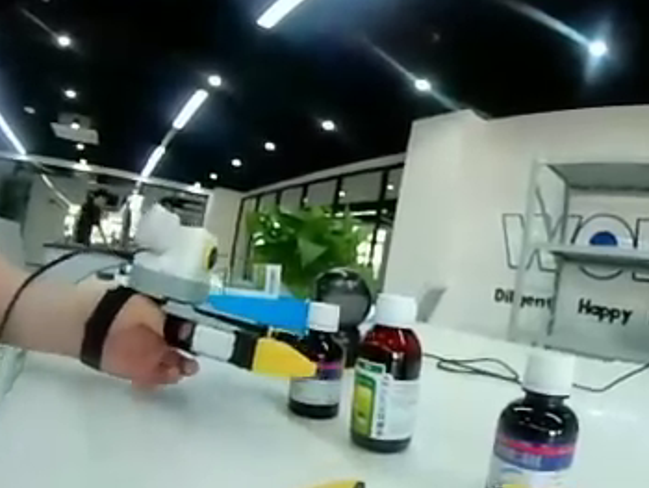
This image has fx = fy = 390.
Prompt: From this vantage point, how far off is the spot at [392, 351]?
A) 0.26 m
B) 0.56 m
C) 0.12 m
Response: A

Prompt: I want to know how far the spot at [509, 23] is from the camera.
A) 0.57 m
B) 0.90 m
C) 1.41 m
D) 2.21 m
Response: D

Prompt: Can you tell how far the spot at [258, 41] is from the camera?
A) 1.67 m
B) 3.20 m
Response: B

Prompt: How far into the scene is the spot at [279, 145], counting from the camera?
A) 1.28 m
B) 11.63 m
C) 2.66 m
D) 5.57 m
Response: D

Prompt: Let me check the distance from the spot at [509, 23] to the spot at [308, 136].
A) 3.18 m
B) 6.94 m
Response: A

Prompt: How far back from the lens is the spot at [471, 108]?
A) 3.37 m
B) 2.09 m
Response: A

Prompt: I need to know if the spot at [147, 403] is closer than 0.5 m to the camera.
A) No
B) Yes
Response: B

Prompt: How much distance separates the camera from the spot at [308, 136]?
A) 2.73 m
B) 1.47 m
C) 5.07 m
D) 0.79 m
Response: C

